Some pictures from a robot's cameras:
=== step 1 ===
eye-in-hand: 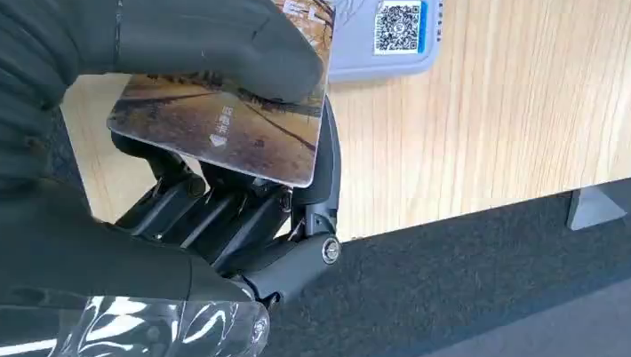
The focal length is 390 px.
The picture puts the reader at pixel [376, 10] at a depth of seventeen centimetres.
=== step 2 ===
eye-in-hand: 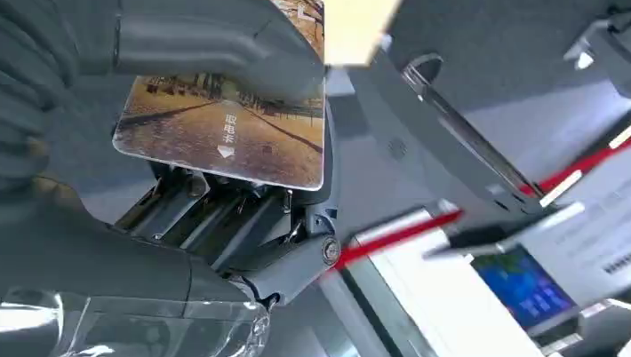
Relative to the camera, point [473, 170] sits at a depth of one hundred thirty-four centimetres.
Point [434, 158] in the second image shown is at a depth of one hundred thirty-two centimetres.
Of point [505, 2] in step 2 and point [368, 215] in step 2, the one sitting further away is point [368, 215] in step 2.
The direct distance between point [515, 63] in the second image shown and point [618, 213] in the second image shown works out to four hundred fifty-five centimetres.
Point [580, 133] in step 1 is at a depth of twenty-six centimetres.
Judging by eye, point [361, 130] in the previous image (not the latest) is twenty-one centimetres from the camera.
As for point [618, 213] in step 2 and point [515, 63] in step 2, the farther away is point [618, 213] in step 2.
